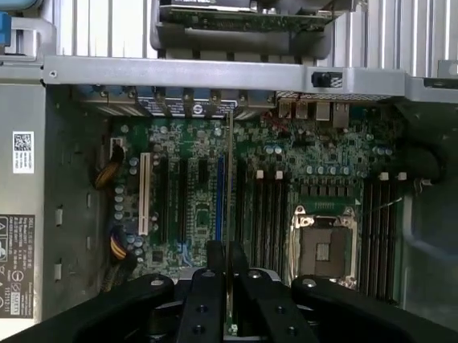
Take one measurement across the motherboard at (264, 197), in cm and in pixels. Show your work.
Actual span ≈ 27.4 cm
Edges: (113, 197), (363, 197)
Span in the image = 363 - 113 = 250 px
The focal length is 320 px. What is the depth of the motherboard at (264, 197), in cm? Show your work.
Depth = focal length · actual span / span in the image = 320 · 27.4 / 250 = 35.1 cm
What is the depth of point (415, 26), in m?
0.37
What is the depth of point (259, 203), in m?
0.34
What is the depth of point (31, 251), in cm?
19.3
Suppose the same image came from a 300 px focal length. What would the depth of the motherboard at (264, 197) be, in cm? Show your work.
Depth = focal length · actual span / span in the image = 300 · 27.4 / 250 = 32.9 cm
